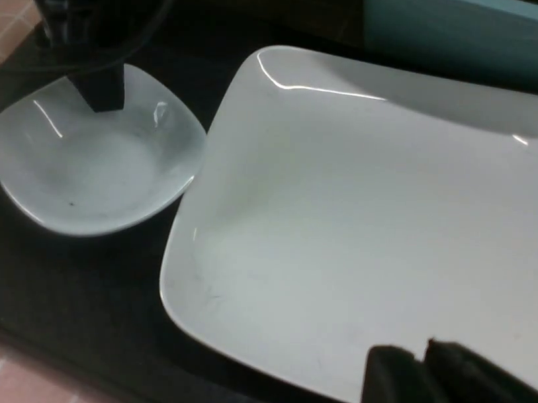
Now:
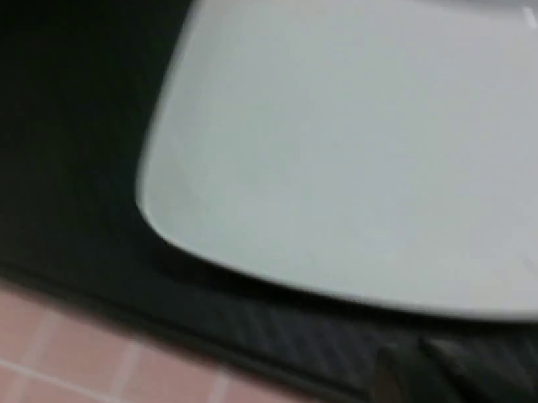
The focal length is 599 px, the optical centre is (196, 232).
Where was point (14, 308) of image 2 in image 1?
[35, 386]
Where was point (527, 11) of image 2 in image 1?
[530, 139]
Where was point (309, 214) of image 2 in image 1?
[321, 315]
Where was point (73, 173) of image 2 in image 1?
[101, 259]
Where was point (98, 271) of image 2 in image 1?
[118, 356]
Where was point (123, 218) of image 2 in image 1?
[145, 306]
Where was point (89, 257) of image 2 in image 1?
[111, 341]
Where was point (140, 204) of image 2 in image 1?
[160, 292]
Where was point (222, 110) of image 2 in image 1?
[244, 210]
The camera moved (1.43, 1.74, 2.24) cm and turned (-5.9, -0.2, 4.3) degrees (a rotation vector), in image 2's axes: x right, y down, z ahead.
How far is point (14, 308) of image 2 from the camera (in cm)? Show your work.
Match in image 1: (35, 386)
Lens distortion: small
Corrected for the turn = (35, 386) rotated by (5.9, 0.2, -4.3) degrees = (50, 333)
Disparity in x = 50 - 14 = 36 px
Pixels from centre = 50 - 196 = -146 px
Depth = (focal length * move right - pixels from centre * move ahead) / disparity = (599 * 1.43 - (-146) * 2.24) / 36 = (856.57 - (-327.04)) / 36 = 1183.61 / 36 = 32.9 cm
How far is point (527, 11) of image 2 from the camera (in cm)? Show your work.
Match in image 1: (530, 139)
Lens distortion: small
Corrected for the turn = (530, 139) rotated by (5.9, 0.2, -4.3) degrees = (530, 49)
Disparity in y = 49 - 11 = 38 px
Pixels from centre = 49 - 232 = -183 px
Depth = (focal length * move down - pixels from centre * move ahead) / disparity = (599 * 1.74 - (-183) * 2.24) / 38 = (1042.26 - (-409.92)) / 38 = 1452.18 / 38 = 38.2 cm
